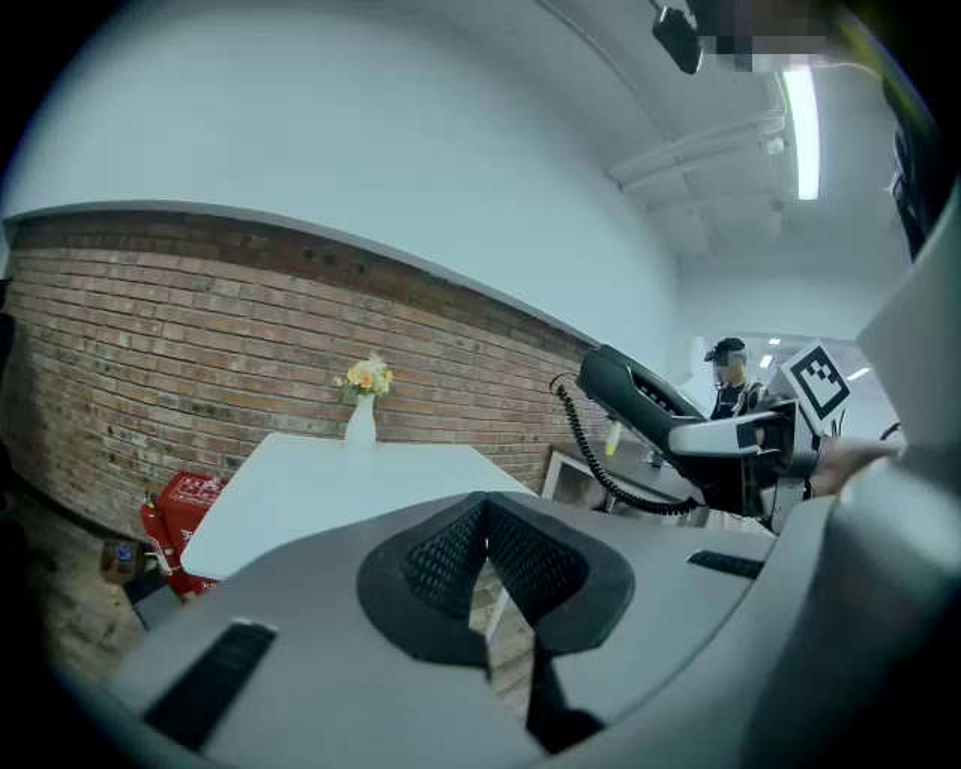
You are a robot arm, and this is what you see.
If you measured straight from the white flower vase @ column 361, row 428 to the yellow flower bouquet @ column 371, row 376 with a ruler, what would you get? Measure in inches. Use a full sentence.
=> From the white flower vase @ column 361, row 428 to the yellow flower bouquet @ column 371, row 376 it is 7.2 inches.
